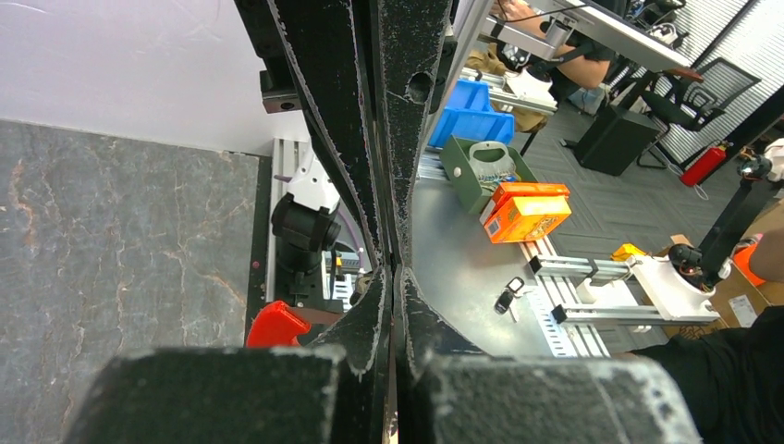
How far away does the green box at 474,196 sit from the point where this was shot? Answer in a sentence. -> I'd say 821 millimeters.
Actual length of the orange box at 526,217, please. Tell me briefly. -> Probably 160 millimeters.
